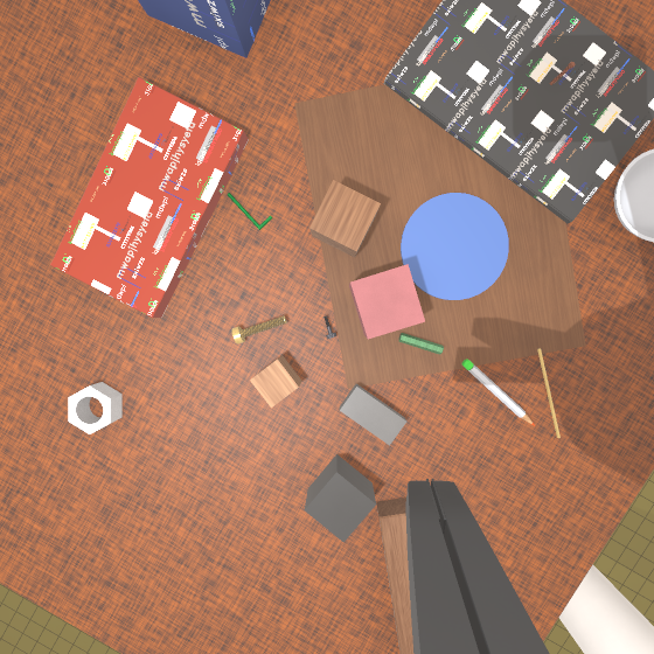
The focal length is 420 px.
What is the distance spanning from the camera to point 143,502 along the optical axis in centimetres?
40.1

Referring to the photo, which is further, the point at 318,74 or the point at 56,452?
the point at 56,452

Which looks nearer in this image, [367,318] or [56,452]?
[367,318]

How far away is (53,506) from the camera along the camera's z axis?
40.3cm

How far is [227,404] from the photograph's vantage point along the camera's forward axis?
39.4cm

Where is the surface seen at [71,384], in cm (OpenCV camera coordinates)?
(-24.2, 5.5, 39.7)

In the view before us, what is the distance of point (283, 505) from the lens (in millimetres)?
397

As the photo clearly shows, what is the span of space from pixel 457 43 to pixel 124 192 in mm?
316

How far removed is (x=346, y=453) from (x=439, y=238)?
0.21 m

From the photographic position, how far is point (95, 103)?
0.38 metres

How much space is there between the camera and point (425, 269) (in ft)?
1.24

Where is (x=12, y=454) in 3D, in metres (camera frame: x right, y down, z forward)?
(-0.302, 0.123, 0.402)

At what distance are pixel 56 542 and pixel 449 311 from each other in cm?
43.4

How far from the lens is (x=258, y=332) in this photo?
38.0cm

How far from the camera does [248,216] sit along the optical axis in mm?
382

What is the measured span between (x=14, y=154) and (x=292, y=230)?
0.27m

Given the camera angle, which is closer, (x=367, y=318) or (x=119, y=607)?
(x=367, y=318)

